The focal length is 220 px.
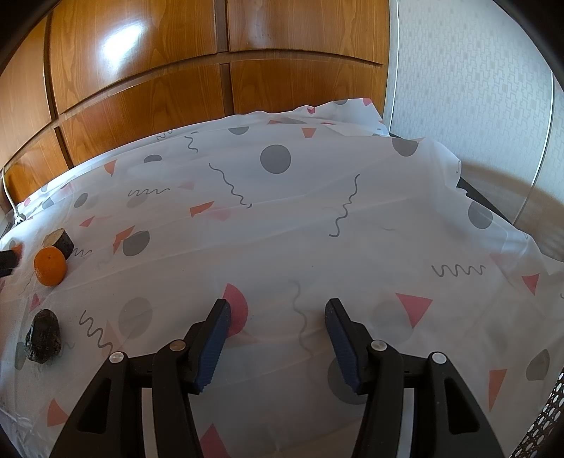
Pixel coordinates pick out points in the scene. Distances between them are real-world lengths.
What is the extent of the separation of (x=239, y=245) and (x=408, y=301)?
0.127 metres

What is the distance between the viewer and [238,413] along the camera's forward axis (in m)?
0.081

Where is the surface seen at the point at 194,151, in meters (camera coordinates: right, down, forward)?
(-0.115, -0.133, 0.267)

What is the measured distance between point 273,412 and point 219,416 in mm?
27

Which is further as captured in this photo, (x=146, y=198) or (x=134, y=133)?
(x=134, y=133)

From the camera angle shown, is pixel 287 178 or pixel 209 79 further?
pixel 209 79

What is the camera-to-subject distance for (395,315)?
4.54 inches

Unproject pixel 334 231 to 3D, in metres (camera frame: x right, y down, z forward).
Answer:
(0.045, -0.011, 0.167)

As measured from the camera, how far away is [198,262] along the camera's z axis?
0.149m

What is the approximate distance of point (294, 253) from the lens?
6.00 inches

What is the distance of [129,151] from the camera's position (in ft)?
1.001

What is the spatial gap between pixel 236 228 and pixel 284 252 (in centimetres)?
4.7

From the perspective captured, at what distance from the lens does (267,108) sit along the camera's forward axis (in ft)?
1.248

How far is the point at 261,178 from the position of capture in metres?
0.215

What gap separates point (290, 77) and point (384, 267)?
413mm

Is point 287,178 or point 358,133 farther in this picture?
point 358,133

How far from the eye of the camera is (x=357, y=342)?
0.077m
